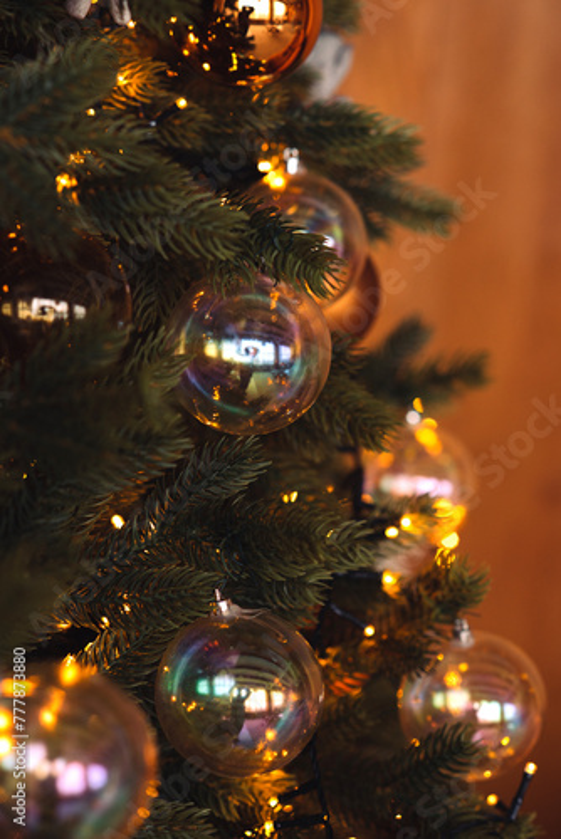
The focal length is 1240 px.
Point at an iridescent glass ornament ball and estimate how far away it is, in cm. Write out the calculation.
Position in the image: (239, 692)
Endpoints: (234, 776), (244, 609)
Apparent span = √((244 - 234)² + (776 - 609)²) = 167 px
Real span ≈ 8.0 cm
Distance = focal length · real span / apparent span = 1240 · 8.0 / 167 = 59.4 cm
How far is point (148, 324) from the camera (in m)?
0.661
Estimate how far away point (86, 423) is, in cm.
49.1
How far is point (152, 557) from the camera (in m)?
0.606
